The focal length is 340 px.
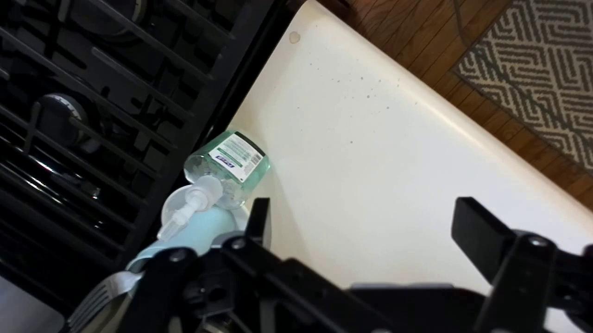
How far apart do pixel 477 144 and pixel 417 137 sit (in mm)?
65

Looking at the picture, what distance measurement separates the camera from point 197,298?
4.33 inches

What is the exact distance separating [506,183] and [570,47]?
3.002ft

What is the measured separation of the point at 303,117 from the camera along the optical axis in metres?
0.42

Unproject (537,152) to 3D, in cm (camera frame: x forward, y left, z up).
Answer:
(113.5, -79.5, 5.5)

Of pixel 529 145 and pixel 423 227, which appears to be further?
pixel 529 145

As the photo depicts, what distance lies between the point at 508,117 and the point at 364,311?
4.116ft

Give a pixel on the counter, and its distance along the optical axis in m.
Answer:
[370,152], 0.417 m

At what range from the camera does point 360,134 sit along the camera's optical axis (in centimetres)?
41.1

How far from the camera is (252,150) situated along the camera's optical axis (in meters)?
0.42

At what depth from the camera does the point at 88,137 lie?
0.49 m

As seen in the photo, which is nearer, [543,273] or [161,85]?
[543,273]

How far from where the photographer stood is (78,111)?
1.582ft

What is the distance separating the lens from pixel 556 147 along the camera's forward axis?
1.12 m

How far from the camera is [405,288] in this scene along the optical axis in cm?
9.5

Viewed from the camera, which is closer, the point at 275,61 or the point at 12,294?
the point at 275,61

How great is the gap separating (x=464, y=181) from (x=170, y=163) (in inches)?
14.34

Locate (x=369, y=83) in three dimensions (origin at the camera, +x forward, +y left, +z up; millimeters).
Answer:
(383, -80, 97)
